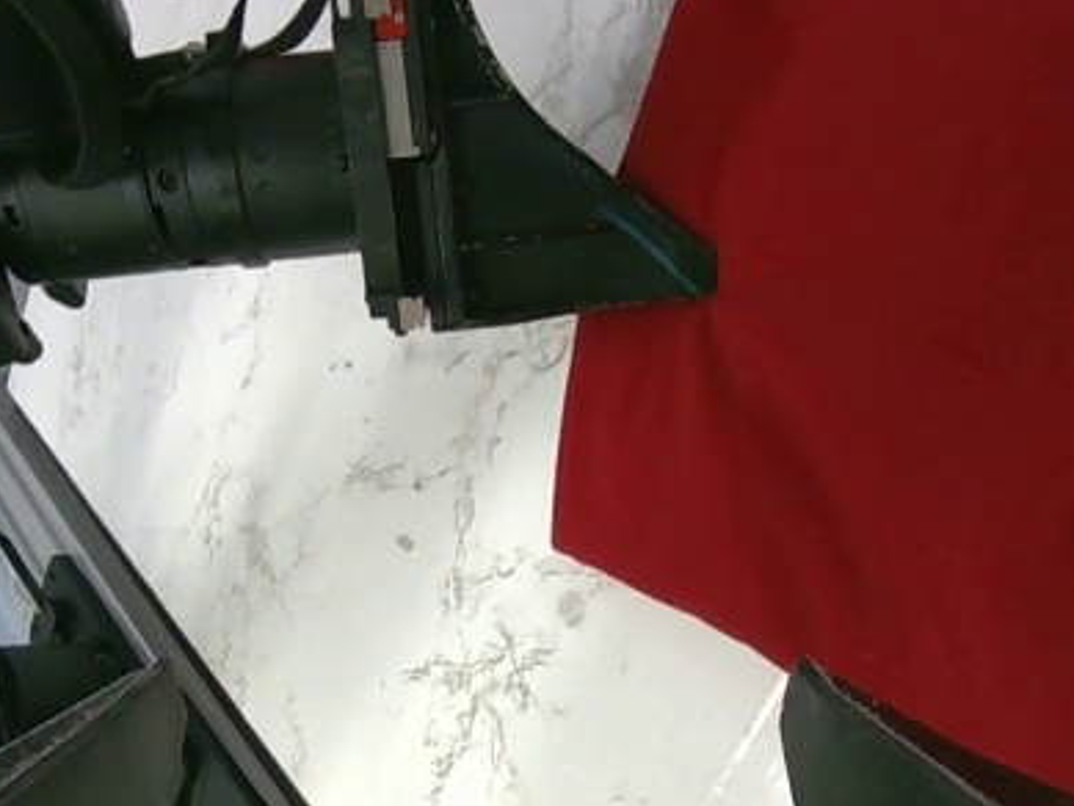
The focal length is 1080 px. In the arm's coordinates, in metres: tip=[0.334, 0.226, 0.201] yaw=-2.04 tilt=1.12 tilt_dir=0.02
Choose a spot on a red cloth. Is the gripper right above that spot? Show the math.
Red cloth: at (1014, 404)
Going straight down, the gripper lands at: (938, 654)
Offset right in the image ≈ 0.019 m
Offset up in the image ≈ 0.060 m
Image right, in the arm's axes = (cos(yaw), sin(yaw)) = (cos(-2.04), sin(-2.04)) = (-0.452, -0.892)
Image up, in the arm's axes = (-sin(yaw), cos(yaw)) = (0.892, -0.452)
Move = offset right × image right + offset up × image up = 0.019 × (-0.452, -0.892) + 0.060 × (0.892, -0.452) = (0.045, -0.044) m
Target = tip + move = (0.334, 0.226) + (0.045, -0.044) = (0.379, 0.182) m
Distance to move = √(0.045² + (-0.044)²) = 0.063 m
Lined up (within 0.02 m)? 0.063 ≥ 0.02, so no
